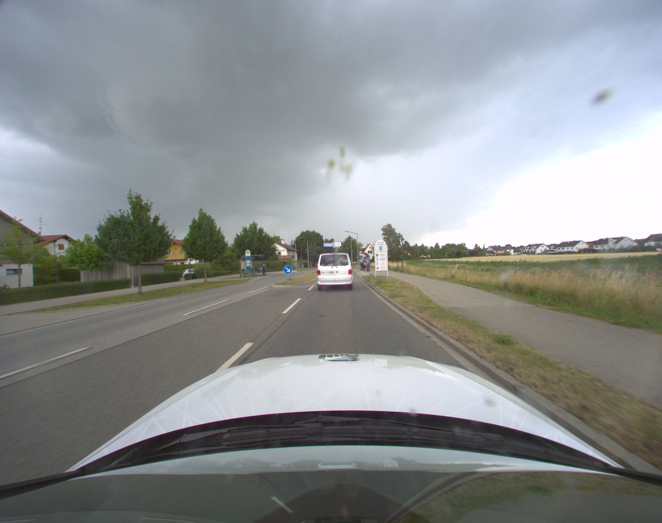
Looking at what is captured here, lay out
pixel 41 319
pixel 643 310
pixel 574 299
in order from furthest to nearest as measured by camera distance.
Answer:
pixel 41 319
pixel 574 299
pixel 643 310

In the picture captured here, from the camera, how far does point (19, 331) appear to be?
6.72 m

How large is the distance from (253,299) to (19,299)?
1540 cm

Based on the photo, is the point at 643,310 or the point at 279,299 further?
the point at 279,299

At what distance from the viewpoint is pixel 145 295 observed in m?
15.8

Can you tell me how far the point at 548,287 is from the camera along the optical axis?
27.5 ft

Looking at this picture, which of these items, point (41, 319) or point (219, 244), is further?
point (219, 244)

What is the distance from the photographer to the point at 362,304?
8755 millimetres

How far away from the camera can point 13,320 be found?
919 centimetres

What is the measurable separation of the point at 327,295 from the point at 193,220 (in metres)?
17.4

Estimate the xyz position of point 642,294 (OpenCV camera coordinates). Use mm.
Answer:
(7087, 787, 5713)

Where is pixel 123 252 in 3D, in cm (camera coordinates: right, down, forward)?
(-1223, -44, 1431)

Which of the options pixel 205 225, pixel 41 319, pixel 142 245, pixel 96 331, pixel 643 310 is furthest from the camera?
pixel 205 225

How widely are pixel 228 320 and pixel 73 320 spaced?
575 centimetres

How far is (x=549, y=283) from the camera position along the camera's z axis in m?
8.17

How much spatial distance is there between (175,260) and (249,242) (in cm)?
3477

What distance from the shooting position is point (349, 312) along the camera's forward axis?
7384 millimetres

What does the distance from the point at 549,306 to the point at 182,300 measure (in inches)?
555

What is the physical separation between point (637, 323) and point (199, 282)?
28.9 meters

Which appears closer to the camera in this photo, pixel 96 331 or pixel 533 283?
pixel 96 331

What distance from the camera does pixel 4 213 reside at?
2763cm

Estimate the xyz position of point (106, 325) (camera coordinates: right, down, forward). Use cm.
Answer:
(-628, 177, 680)

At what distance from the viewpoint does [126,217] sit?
14.4 meters
